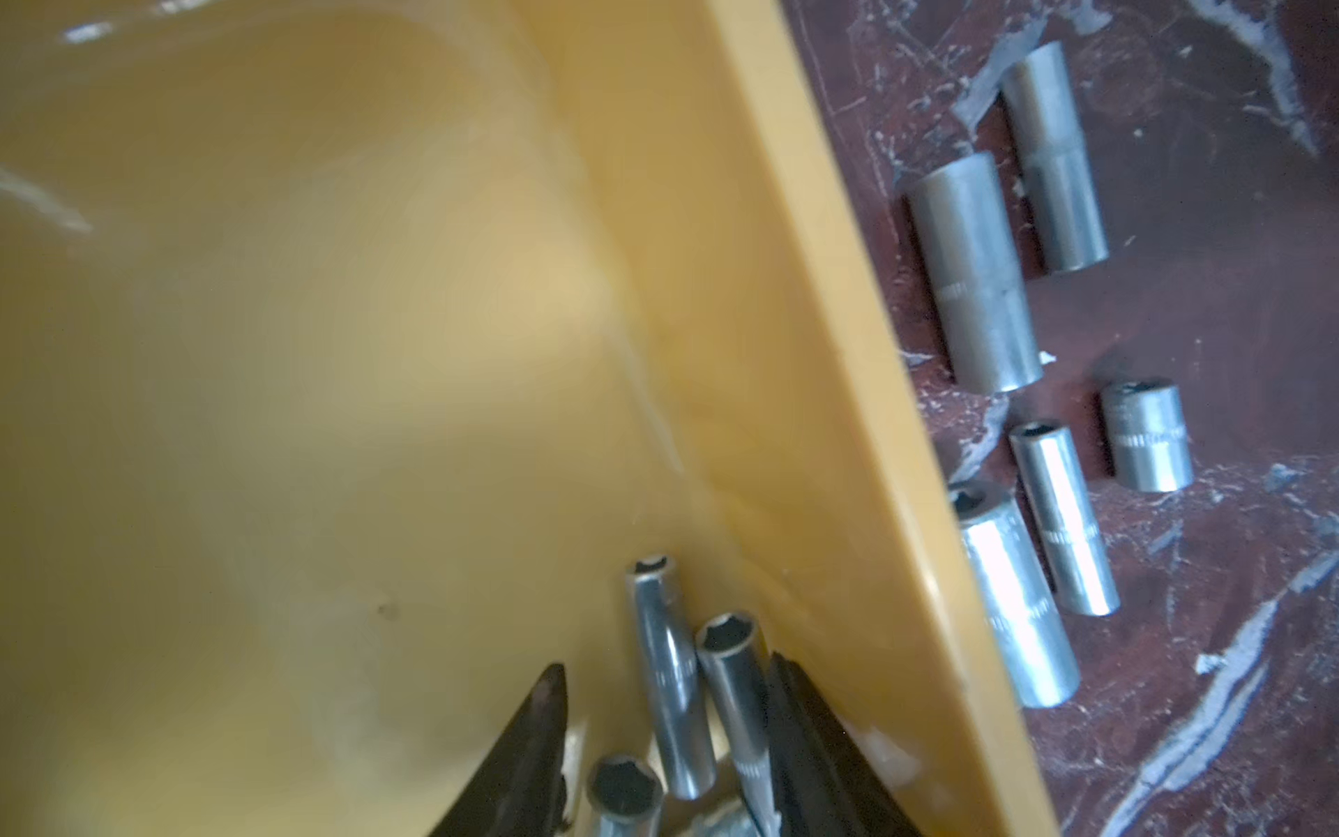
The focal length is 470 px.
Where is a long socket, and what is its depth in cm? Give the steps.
Location: (671, 678)
Endpoints: (644, 683), (697, 673)
Size in pixels = sqrt((697 - 644)^2 + (683 - 673)^2) = 54 px
Actual size ≈ 1.1 cm
Depth = focal length * actual size / size in pixels = 470 * 1.1 / 54 = 9.6 cm
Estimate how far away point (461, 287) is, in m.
0.094
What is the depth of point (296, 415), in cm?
9.1
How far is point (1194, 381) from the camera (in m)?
0.130
